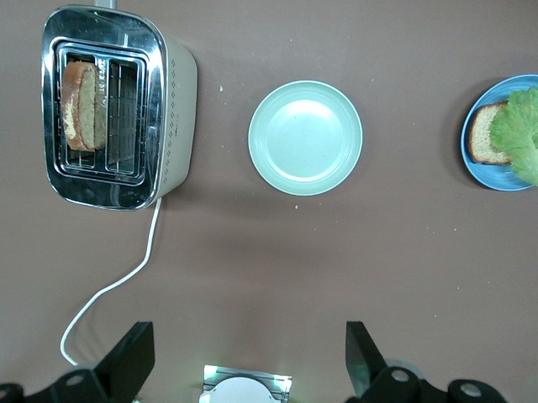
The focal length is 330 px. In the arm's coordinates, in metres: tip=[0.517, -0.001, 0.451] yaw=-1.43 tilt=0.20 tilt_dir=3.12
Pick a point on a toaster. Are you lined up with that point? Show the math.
Toaster: at (146, 79)
Spot straight below the gripper: (273, 170)
Error right in the image ≈ -0.149 m
Error up in the image ≈ 0.145 m
Image right, in the arm's axes = (cos(yaw), sin(yaw)) = (cos(-1.43), sin(-1.43)) = (0.140, -0.990)
Image up, in the arm's axes = (-sin(yaw), cos(yaw)) = (0.990, 0.140)
Move = error right × image right + error up × image up = -0.149 × (0.140, -0.990) + 0.145 × (0.990, 0.140) = (0.123, 0.168) m
Target = tip + move = (0.517, -0.001) + (0.123, 0.168) = (0.640, 0.167) m
Distance to move = √(0.123² + 0.168²) = 0.208 m
Lined up (within 0.02 m)? 0.208 ≥ 0.02, so no
